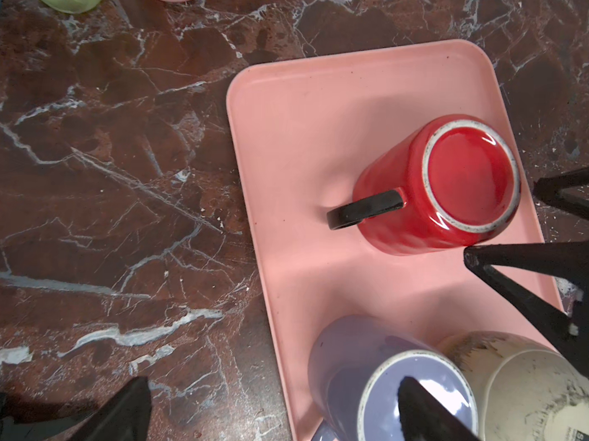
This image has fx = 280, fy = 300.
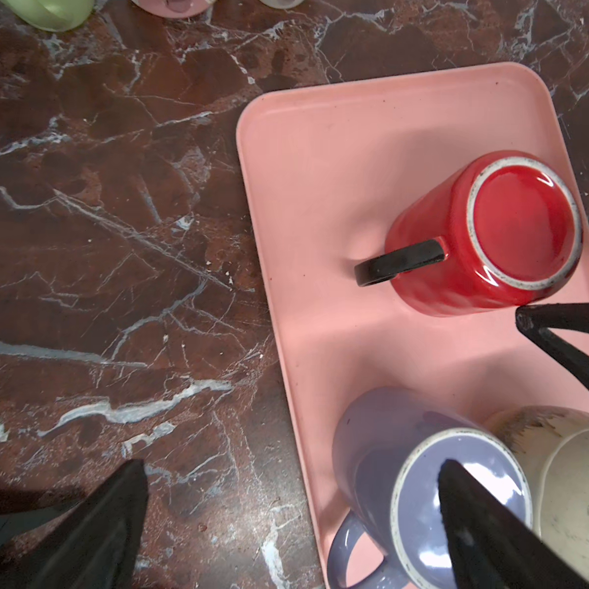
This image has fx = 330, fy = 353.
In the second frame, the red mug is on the right.
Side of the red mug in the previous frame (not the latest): right.
